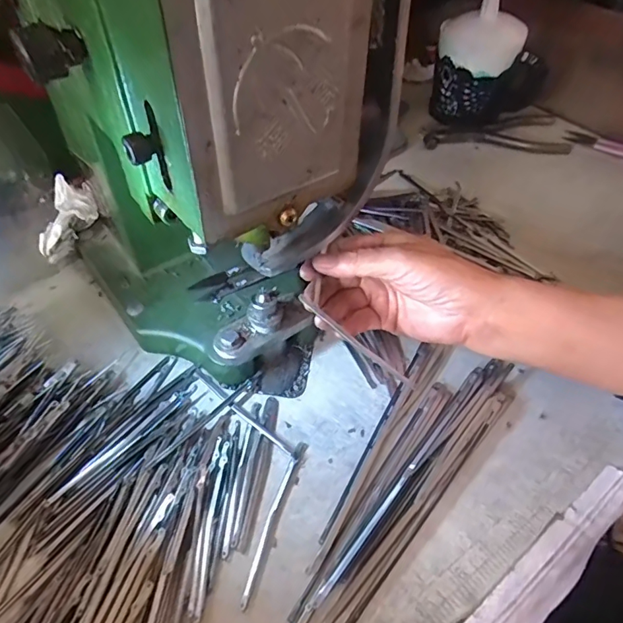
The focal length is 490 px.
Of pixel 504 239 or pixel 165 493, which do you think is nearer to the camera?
pixel 165 493

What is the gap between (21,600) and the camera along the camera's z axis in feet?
0.834

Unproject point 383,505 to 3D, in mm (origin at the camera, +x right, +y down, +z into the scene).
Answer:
(42, 114, 286)

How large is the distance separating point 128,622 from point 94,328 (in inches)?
8.24

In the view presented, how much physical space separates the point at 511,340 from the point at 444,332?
0.140ft

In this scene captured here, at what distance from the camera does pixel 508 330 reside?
31.7cm

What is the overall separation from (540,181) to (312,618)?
18.18 inches

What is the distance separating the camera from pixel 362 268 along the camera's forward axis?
12.52 inches

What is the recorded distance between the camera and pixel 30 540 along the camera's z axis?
0.901 feet

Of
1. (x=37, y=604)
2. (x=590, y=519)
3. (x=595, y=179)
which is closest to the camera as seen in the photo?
(x=37, y=604)

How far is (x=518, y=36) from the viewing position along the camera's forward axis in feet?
1.692

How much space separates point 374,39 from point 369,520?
0.262 m

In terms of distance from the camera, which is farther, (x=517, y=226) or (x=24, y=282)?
(x=517, y=226)

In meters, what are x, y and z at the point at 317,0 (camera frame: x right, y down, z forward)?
(0.002, -0.113, 0.178)

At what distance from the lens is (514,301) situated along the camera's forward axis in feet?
1.006

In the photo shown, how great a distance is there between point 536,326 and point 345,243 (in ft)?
0.452

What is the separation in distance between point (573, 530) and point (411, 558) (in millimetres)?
98

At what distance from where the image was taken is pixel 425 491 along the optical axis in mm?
292

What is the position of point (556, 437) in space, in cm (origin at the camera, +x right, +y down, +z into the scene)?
(16.2, 8.3, 32.2)

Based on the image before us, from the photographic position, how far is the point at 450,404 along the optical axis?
0.332m

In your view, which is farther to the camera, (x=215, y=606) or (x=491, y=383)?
(x=491, y=383)

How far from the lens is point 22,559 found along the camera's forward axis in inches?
10.58

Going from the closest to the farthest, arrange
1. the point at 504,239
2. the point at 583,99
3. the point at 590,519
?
1. the point at 590,519
2. the point at 504,239
3. the point at 583,99
